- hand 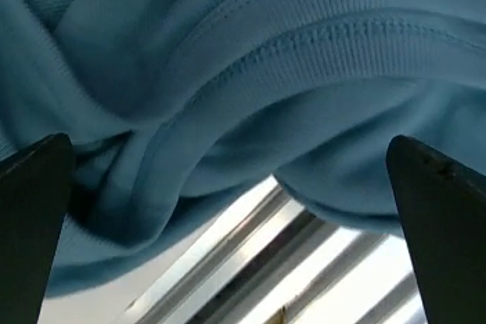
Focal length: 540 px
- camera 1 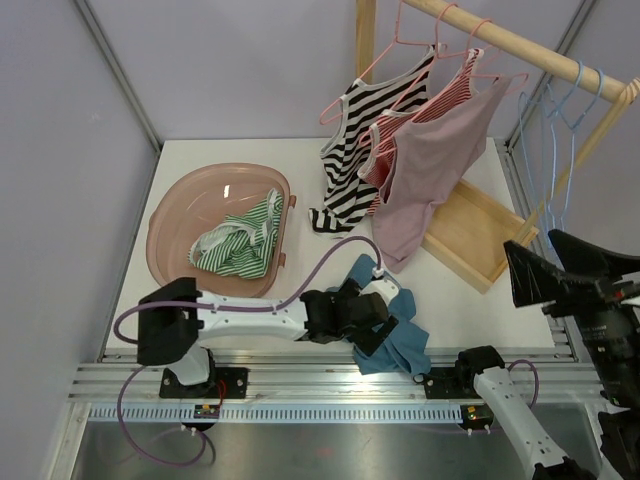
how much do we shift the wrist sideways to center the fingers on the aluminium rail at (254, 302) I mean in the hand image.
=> right 7 mm
